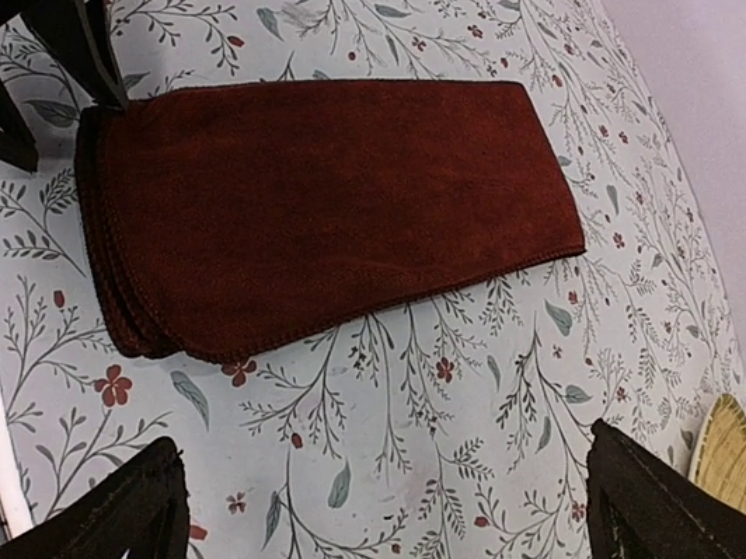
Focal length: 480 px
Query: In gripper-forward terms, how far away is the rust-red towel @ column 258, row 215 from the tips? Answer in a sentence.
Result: The forward distance from the fingertips along the tool axis to the rust-red towel @ column 258, row 215 is 6.1in.
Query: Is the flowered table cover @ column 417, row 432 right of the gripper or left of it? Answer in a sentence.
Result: The flowered table cover @ column 417, row 432 lies to the gripper's right.
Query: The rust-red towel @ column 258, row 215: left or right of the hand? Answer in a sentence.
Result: The lateral correction needed for the rust-red towel @ column 258, row 215 is to the left.
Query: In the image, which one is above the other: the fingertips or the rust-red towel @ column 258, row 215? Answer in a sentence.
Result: In the image, the rust-red towel @ column 258, row 215 is above the fingertips.
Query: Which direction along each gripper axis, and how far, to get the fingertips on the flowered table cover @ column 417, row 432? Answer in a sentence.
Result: In the end effector's own frame, reaching the flowered table cover @ column 417, row 432 takes a move of 0.8in to the right, 5.1in down and 4.6in forward.
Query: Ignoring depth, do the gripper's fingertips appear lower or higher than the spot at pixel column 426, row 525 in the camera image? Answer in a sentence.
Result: In the camera image, the gripper's fingertips appear higher than the spot at pixel column 426, row 525.
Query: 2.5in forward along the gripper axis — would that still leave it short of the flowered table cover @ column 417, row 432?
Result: yes
